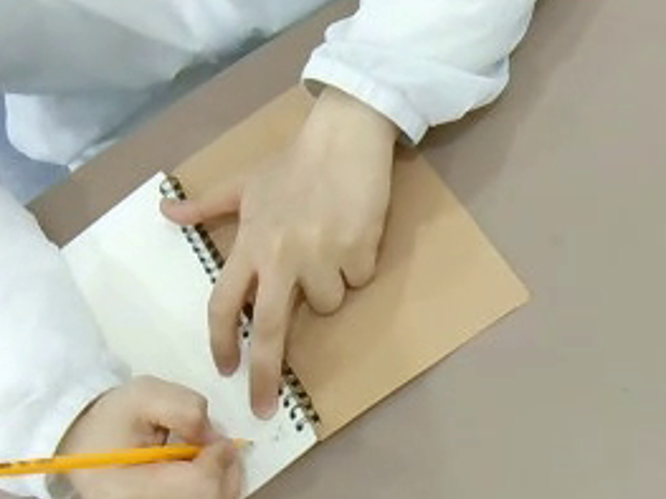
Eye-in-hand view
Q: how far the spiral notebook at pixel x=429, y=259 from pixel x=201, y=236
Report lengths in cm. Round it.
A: It comes to 14 cm.
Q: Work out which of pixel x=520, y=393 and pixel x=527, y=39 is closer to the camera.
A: That would be pixel x=520, y=393.
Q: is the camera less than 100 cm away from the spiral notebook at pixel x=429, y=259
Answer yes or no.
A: Yes.
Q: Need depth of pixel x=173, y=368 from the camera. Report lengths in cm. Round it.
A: About 53 cm.
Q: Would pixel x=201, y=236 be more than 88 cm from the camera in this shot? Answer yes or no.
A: No.
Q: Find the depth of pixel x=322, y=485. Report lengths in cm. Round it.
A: The depth is 48 cm.
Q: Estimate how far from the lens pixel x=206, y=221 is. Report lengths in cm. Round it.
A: The depth is 56 cm.
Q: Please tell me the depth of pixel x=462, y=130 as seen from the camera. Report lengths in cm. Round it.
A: Estimated at 54 cm.
